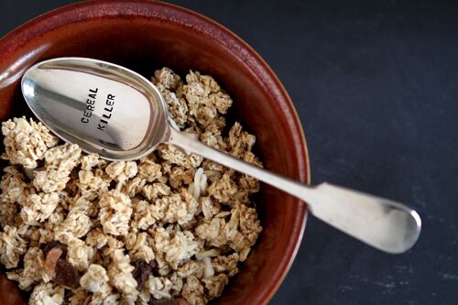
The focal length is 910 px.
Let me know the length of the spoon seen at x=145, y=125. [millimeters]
About 192 mm.
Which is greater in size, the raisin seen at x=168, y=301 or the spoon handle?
The spoon handle.
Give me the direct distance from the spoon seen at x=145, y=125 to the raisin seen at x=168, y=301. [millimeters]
About 79 mm.
